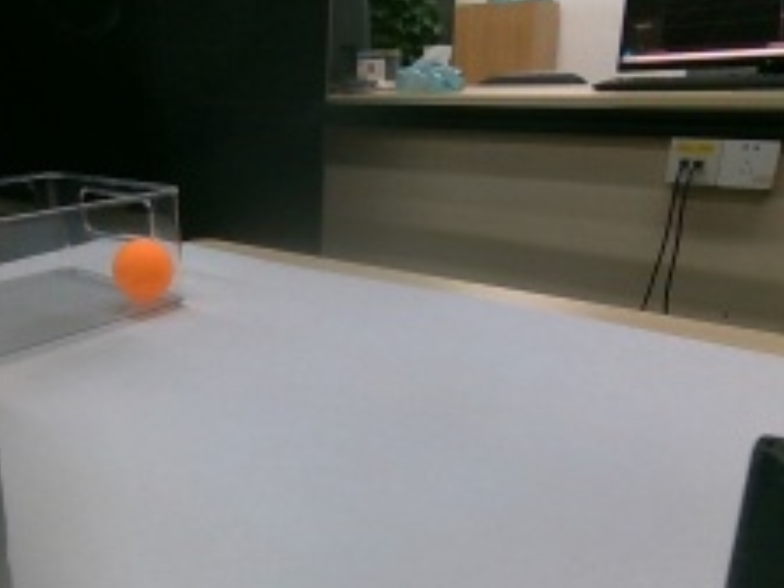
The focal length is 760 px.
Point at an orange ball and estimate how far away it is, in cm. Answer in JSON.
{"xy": [141, 264], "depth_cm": 47.7}
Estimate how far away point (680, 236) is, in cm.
143.5
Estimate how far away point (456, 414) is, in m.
0.35
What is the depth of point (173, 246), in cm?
49.2
